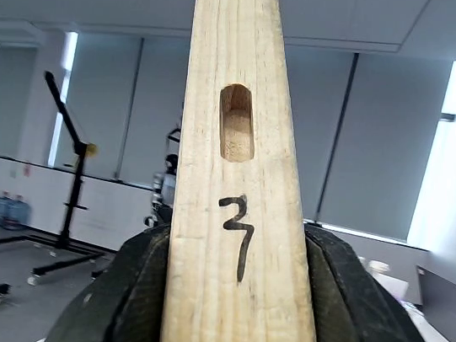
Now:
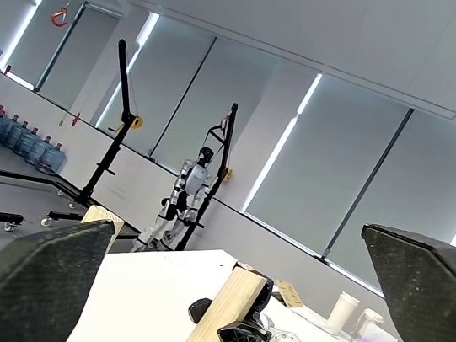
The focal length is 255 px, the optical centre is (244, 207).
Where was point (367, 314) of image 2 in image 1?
[373, 267]
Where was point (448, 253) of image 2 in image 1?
on the gripper
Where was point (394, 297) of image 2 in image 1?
on the gripper
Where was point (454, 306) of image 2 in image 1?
on the gripper
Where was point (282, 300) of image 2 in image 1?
hidden
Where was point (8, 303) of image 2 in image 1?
on the gripper
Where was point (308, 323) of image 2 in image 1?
hidden
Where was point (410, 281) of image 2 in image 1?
on the gripper
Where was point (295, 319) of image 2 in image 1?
hidden
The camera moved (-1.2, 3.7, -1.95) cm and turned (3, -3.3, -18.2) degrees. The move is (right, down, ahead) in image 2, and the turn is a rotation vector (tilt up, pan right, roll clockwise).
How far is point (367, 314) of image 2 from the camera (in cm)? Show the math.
Same point in image 1: (373, 267)
Lens distortion: small
Without the rotation = (373, 267) rotated by (-3, 3.3, 18.2) degrees = (365, 325)
Shift in y = 325 - 314 = 11 px
Pixels from centre = 325 - 207 = 118 px
Depth = (focal length * move down - pixels from centre * move ahead) / shift = (255 * 3.7 - 118 * (-1.95)) / 11 = (943.5 - (-230.1)) / 11 = 1173.6 / 11 = 106.7 cm
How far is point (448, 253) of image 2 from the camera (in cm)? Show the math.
Same point in image 1: it moves with the camera, so can't triangulate
Depth by eye ~ 6.0 cm
